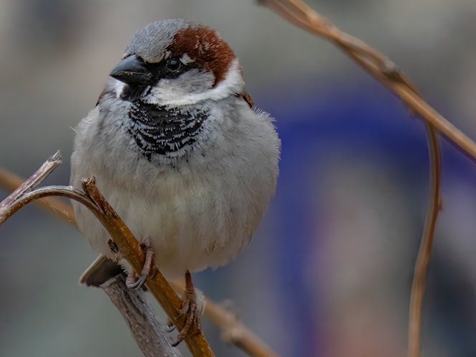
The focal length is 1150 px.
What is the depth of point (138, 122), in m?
0.370
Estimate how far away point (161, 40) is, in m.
0.371
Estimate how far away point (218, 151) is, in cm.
36.8
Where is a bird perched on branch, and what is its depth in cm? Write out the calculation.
Position in the image: (178, 151)
Edge pixels: (174, 19), (182, 336)
Apparent span = √((182 - 174)² + (336 - 19)²) = 317 px
True span ≈ 10.3 cm
Distance = focal length × true span / apparent span = 1150 × 10.3 / 317 = 37.4 cm
